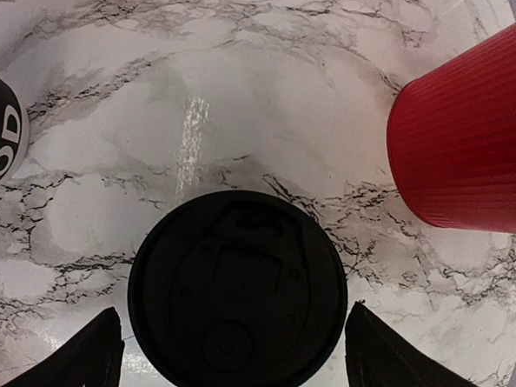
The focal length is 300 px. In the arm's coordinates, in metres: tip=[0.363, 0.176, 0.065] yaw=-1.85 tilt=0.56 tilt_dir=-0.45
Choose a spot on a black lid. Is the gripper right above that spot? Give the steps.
Black lid: at (236, 286)
Where the gripper would land: (234, 327)
Error right in the image ≈ 0.002 m
Error up in the image ≈ 0.015 m
Image right, in the arm's axes = (cos(yaw), sin(yaw)) = (cos(-1.85), sin(-1.85)) = (-0.276, -0.961)
Image up, in the arm's axes = (-sin(yaw), cos(yaw)) = (0.961, -0.276)
Move = error right × image right + error up × image up = 0.002 × (-0.276, -0.961) + 0.015 × (0.961, -0.276) = (0.014, -0.006) m
Goal = tip + move = (0.363, 0.176) + (0.014, -0.006) = (0.377, 0.170) m
Length of the move = √(0.014² + (-0.006)²) = 0.015 m
Lined up (within 0.02 m)? 0.015 < 0.02, so yes
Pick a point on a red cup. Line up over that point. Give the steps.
Red cup: at (451, 130)
Where the gripper would land: (234, 327)
Error right in the image ≈ 0.106 m
Error up in the image ≈ 0.074 m
Image right, in the arm's axes = (cos(yaw), sin(yaw)) = (cos(-1.85), sin(-1.85)) = (-0.276, -0.961)
Image up, in the arm's axes = (-sin(yaw), cos(yaw)) = (0.961, -0.276)
Move = error right × image right + error up × image up = 0.106 × (-0.276, -0.961) + 0.074 × (0.961, -0.276) = (0.042, -0.122) m
Goal = tip + move = (0.363, 0.176) + (0.042, -0.122) = (0.405, 0.054) m
Length of the move = √(0.042² + (-0.122)²) = 0.129 m
Lined up before the move (within 0.02 m)? 0.129 ≥ 0.02, so no
